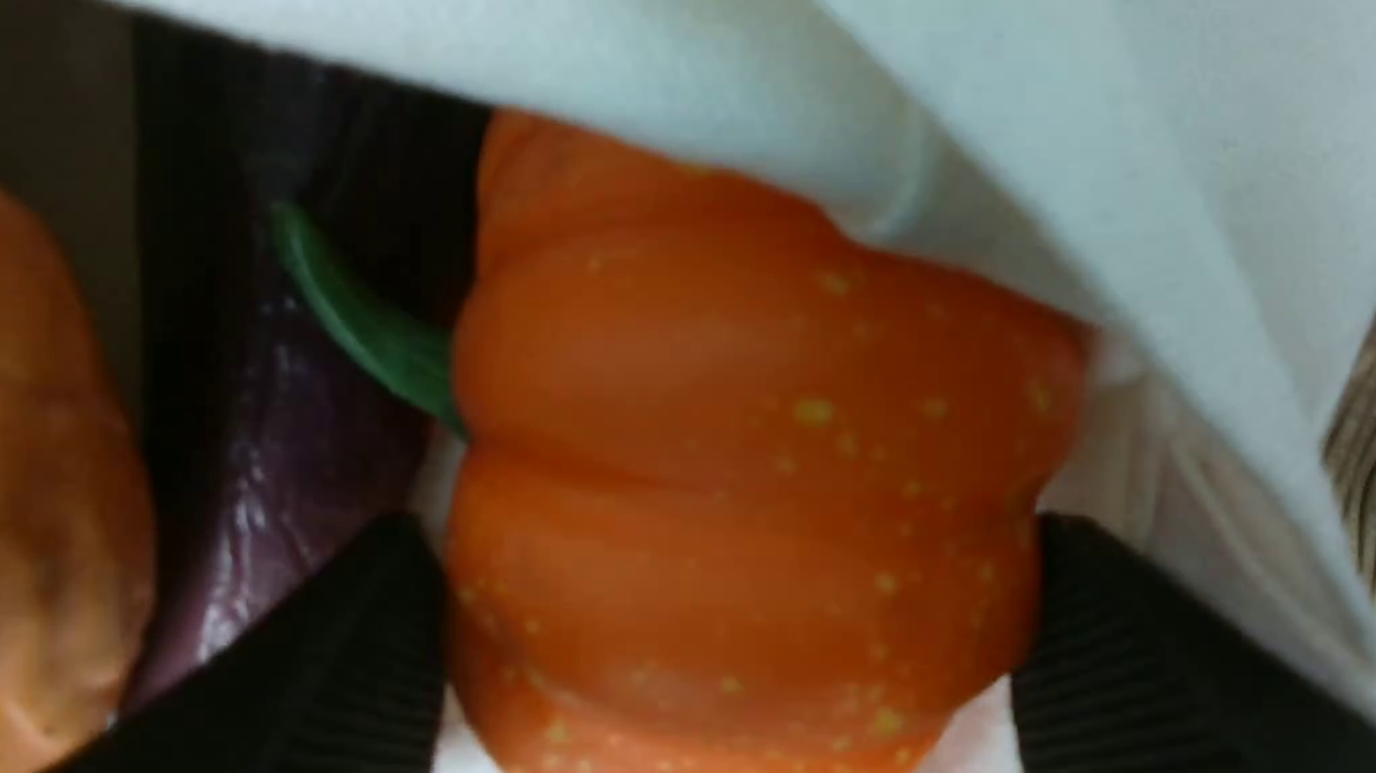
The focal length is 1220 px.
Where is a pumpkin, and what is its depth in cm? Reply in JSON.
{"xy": [769, 410], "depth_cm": 8.6}
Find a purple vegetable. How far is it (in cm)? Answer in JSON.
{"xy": [258, 449], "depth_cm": 12.5}
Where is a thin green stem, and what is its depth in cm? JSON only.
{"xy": [358, 320], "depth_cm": 12.0}
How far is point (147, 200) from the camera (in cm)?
12.8
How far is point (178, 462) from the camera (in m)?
0.128
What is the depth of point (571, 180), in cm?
9.4
